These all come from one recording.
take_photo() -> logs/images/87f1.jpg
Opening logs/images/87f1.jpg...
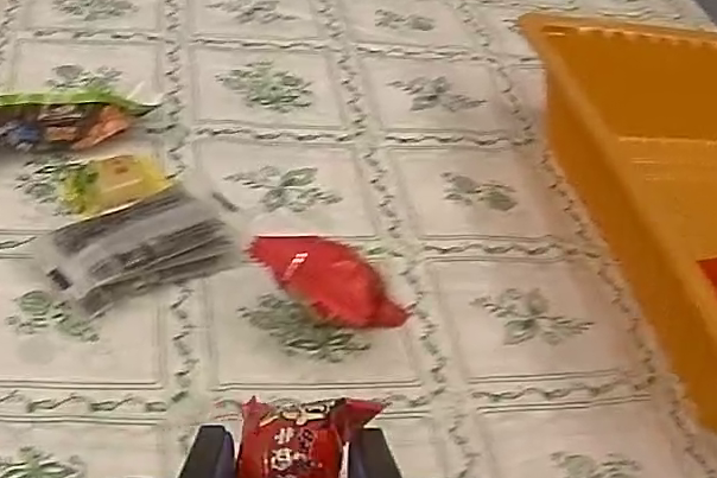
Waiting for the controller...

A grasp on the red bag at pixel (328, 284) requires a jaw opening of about twenty-nine millimetres.
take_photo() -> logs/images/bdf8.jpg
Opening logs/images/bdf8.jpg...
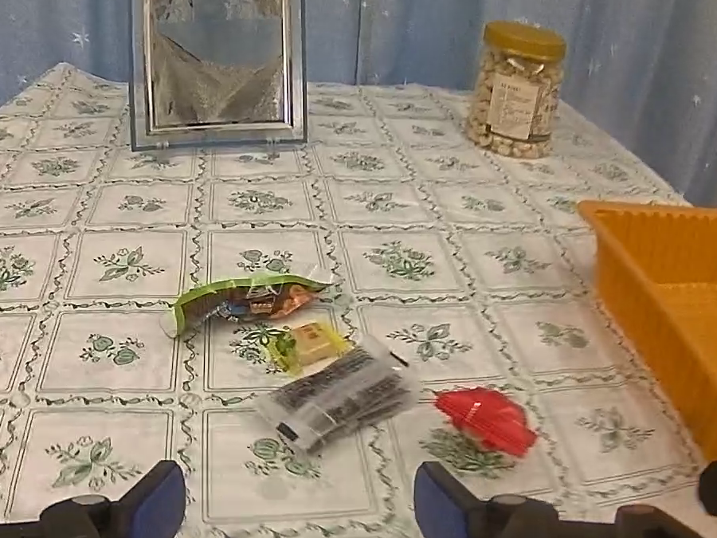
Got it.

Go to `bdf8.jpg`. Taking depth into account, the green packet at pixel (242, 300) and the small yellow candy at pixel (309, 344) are fifty-one millimetres apart.
